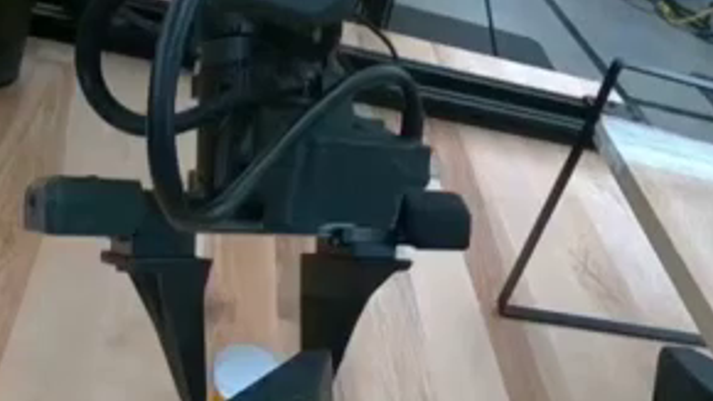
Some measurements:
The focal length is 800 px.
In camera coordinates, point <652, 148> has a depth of 413 mm.
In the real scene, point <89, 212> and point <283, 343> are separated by 177 mm, point to point.
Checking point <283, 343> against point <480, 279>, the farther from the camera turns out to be point <480, 279>.
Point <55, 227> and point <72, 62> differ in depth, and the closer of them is point <55, 227>.
